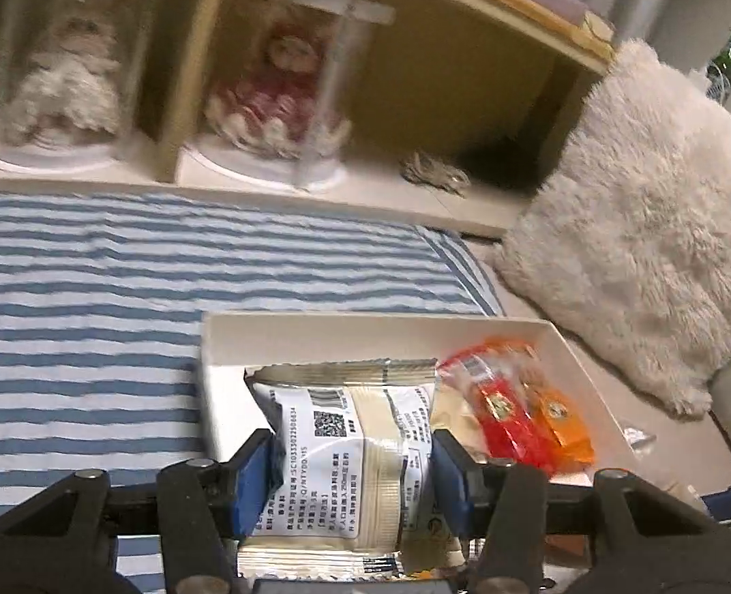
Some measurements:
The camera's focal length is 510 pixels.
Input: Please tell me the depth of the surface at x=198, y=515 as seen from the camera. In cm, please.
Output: 7.8
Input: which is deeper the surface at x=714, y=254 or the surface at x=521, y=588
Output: surface at x=714, y=254
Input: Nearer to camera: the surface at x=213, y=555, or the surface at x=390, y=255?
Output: surface at x=213, y=555
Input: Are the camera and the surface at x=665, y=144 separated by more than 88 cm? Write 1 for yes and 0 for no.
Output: 0
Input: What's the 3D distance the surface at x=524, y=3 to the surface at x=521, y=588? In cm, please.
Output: 55.3
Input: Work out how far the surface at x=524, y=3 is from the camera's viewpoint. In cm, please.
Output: 45.8
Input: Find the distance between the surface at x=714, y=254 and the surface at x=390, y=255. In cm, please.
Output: 37.7
